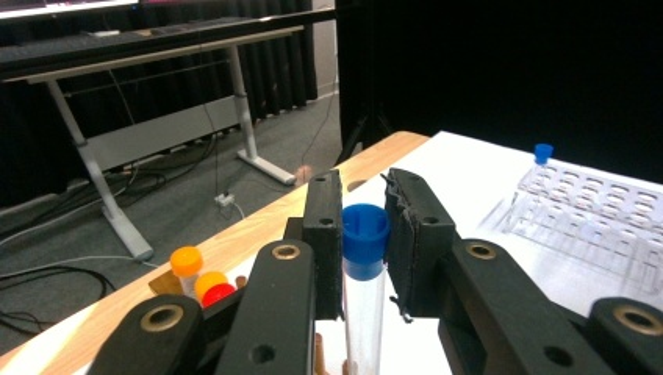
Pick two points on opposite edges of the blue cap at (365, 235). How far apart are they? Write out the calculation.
Actual size ≈ 2.0 cm
Endpoints: (365, 205), (365, 278)
Size in pixels = 278 − 205 = 73 px
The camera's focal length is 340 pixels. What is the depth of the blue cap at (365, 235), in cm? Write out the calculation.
Depth = focal length × actual size ÷ size in pixels = 340 × 2.0 ÷ 73 = 9.3 cm
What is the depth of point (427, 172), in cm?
56.7
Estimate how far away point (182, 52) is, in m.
1.055
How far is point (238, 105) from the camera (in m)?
1.731
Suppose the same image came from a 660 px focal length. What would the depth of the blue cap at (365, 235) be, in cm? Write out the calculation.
Depth = focal length × actual size ÷ size in pixels = 660 × 2.0 ÷ 73 = 18.1 cm
